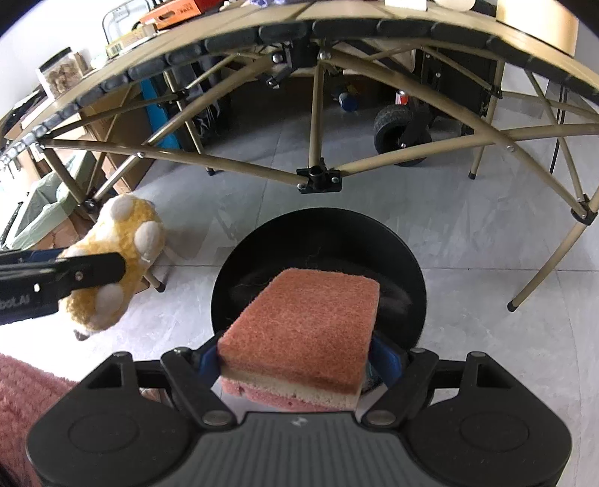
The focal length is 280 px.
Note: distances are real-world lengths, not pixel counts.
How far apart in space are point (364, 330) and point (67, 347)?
0.872m

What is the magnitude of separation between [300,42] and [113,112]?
1.442ft

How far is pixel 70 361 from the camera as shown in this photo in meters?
0.555

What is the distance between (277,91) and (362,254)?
3.854 feet

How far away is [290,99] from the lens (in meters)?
1.076

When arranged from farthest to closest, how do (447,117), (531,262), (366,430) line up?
(447,117) → (531,262) → (366,430)

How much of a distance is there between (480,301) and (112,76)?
67.8cm

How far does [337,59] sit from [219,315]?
263mm

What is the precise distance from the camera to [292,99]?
1073 mm

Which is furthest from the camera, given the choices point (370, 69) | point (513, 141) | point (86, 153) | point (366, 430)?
point (86, 153)

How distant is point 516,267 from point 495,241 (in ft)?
0.291

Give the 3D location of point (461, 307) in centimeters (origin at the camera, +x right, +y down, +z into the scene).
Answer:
(33.5, 7.8, 51.2)

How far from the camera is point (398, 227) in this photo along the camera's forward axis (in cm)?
63.5

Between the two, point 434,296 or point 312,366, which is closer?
point 312,366

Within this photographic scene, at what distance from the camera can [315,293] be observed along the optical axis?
0.473 feet

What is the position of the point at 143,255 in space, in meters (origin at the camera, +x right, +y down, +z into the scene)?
(-0.109, -0.010, 0.170)

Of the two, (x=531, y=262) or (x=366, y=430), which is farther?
(x=531, y=262)

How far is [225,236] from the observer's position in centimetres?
69.3

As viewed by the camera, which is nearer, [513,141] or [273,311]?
[273,311]

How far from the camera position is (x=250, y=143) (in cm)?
91.1

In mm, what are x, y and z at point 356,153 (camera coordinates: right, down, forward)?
(172, -364, 803)

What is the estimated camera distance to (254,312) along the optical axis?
12.9 cm

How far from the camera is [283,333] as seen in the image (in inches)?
4.59
